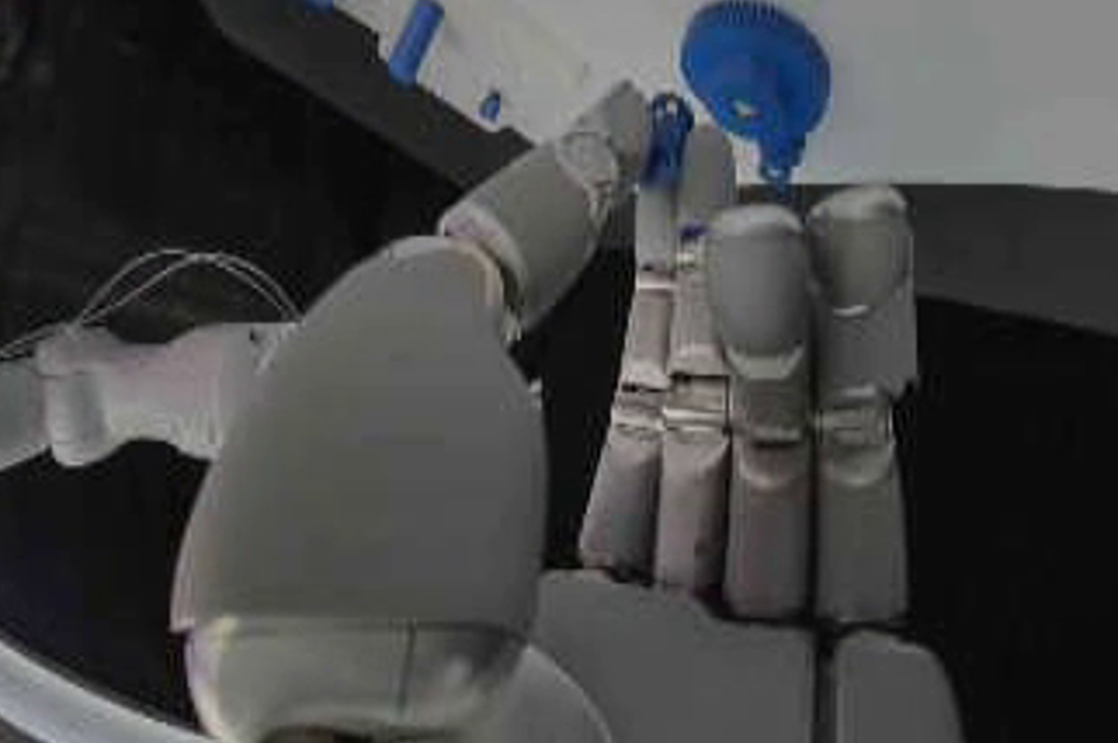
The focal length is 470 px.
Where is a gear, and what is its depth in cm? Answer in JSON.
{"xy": [744, 67], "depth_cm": 15.5}
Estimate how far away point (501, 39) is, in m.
0.231
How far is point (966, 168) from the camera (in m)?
0.144
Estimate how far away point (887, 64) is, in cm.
13.1
